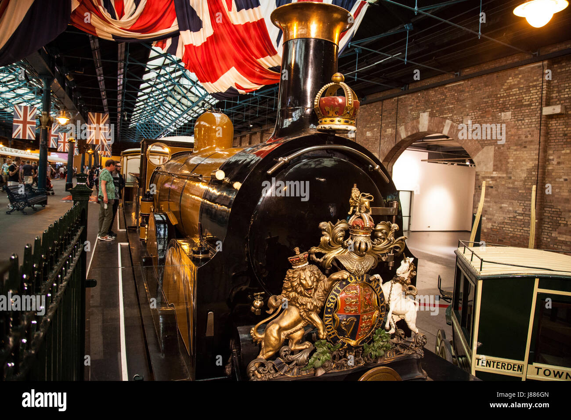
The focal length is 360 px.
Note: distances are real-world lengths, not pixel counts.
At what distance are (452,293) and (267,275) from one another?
365 centimetres

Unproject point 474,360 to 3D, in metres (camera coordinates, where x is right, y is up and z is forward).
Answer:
(1.67, -1.34, 3.21)

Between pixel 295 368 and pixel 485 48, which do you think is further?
pixel 485 48

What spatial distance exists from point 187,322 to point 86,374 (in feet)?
2.47

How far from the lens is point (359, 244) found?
93.9 inches

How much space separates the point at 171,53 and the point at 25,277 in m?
6.16

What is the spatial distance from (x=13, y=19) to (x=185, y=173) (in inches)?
99.2

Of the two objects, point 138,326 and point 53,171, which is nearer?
point 138,326

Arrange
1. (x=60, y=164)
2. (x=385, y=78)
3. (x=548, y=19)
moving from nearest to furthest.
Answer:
(x=548, y=19) → (x=385, y=78) → (x=60, y=164)

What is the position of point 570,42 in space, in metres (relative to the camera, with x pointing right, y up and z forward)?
(5.74, 3.37, 7.27)

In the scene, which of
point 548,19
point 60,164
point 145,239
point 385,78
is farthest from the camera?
point 60,164

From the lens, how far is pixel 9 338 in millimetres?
991

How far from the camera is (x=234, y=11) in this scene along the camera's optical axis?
5020 millimetres

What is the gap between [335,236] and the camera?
2422 mm

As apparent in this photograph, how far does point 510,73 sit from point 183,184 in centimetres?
820

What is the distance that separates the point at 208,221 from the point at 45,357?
5.23 ft

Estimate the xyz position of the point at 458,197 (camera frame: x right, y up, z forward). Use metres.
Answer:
(8.01, 0.60, 16.75)

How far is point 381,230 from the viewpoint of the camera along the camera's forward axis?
8.34 ft

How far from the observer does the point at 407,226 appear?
1552 centimetres

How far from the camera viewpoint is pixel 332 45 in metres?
2.99

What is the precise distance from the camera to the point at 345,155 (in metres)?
2.78

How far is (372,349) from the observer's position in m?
2.44

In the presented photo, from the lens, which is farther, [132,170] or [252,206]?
[132,170]
